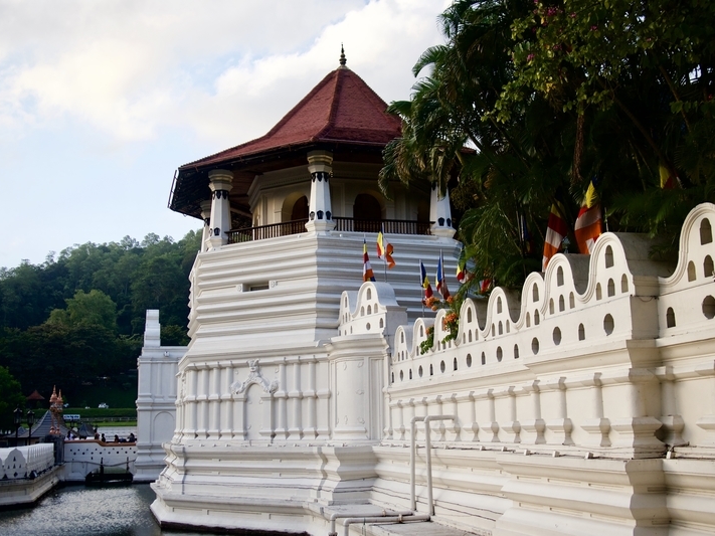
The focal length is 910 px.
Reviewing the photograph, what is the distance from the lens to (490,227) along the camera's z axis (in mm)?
13968

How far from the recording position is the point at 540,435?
9.93m

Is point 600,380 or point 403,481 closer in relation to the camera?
point 600,380

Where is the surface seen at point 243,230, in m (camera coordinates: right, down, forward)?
(-3.03, -0.99, 24.20)

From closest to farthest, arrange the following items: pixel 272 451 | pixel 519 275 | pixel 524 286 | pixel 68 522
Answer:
1. pixel 524 286
2. pixel 519 275
3. pixel 272 451
4. pixel 68 522

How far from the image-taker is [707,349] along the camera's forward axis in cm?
748

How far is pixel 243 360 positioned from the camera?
71.7 feet

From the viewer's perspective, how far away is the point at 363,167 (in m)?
24.6

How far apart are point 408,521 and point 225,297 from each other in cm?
1060

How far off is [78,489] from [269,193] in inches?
716

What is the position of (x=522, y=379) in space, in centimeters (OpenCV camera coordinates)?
(210, 142, 1152)

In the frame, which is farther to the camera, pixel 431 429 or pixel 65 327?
pixel 65 327

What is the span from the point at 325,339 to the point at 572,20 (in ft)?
42.7

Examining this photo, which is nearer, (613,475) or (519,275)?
(613,475)

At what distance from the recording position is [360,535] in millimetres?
14219

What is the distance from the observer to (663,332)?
8009 mm

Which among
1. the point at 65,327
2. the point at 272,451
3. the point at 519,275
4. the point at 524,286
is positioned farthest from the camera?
the point at 65,327

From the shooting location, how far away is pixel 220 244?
24.2m

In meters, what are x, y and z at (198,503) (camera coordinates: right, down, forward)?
(-3.70, 5.48, 21.09)

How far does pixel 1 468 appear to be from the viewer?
29.4 metres

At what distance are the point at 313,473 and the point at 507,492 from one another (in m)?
10.1

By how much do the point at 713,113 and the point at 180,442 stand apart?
56.3 feet

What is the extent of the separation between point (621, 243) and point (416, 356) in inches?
315
